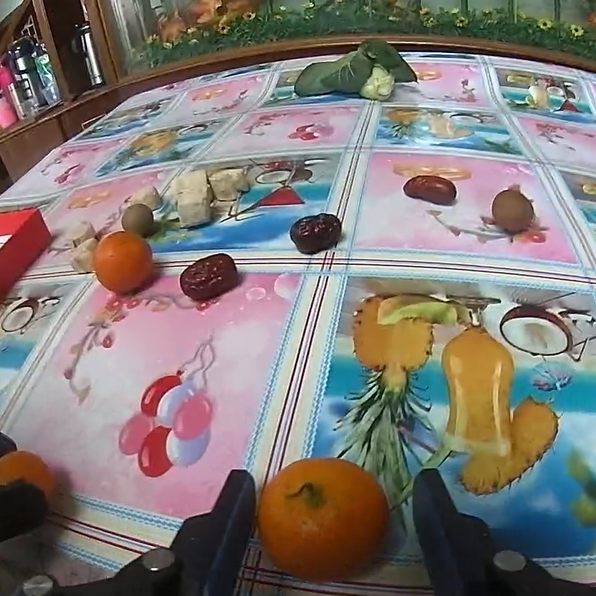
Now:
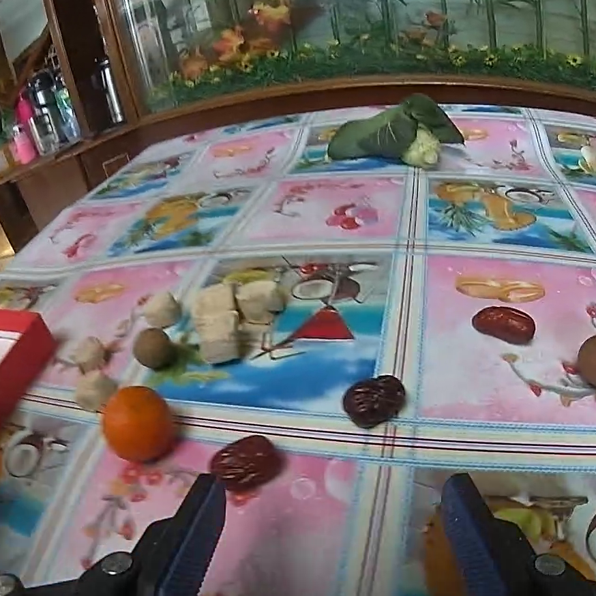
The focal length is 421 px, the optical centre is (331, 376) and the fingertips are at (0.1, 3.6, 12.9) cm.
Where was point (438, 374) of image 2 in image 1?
[372, 221]
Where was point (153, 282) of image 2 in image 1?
[138, 186]
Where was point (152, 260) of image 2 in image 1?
[136, 173]
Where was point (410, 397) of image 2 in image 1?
[347, 235]
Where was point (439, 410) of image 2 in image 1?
[371, 242]
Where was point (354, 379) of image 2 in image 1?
[301, 219]
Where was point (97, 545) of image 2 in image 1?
[79, 358]
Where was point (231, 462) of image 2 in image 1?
[198, 269]
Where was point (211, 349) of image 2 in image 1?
[187, 210]
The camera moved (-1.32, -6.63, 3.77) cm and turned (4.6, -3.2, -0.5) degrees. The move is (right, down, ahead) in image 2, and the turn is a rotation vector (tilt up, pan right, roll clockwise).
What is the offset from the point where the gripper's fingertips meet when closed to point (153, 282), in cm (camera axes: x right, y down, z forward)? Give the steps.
Match in image 1: (138, 186)
Lens distortion: too large to triangulate
Depth ≈ 28.1 cm
Right of the camera ≈ -12.9 cm
Down from the camera ≈ -6.8 cm
Offset = (right, down, depth) - fingertips = (-12.9, -6.8, 28.1) - (0.1, 3.6, 12.9) = (-13.0, -10.4, 15.2) cm
Between the fingers? no
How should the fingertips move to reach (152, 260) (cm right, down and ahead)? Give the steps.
Match in image 1: (136, 173)
Lens distortion: too large to triangulate
Depth ≈ 30.5 cm
Right of the camera ≈ -14.2 cm
Down from the camera ≈ -9.2 cm
Offset = (right, down, depth) - fingertips = (-14.2, -9.2, 30.5) - (0.1, 3.6, 12.9) = (-14.3, -12.8, 17.6) cm
Between the fingers? no
